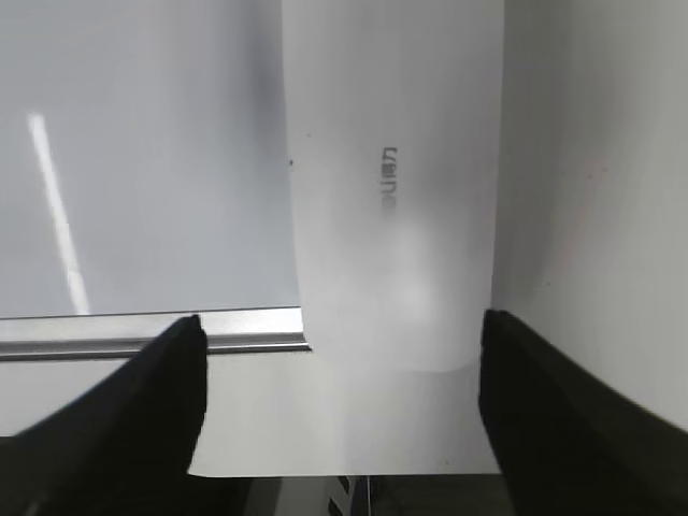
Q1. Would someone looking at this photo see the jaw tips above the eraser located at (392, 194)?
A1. No.

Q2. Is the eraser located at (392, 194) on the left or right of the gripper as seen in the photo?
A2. My answer: right.

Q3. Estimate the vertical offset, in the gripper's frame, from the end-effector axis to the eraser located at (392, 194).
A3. Shift 0.8 inches up.

